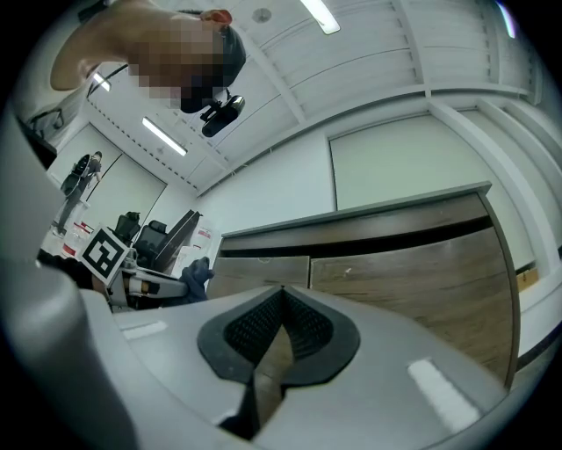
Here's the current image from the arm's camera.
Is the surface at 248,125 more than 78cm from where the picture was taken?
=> yep
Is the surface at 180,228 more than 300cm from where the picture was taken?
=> nope
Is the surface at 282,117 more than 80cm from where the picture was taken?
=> yep
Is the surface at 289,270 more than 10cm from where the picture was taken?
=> yep
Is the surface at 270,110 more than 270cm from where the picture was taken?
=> nope
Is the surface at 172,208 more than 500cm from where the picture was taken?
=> nope
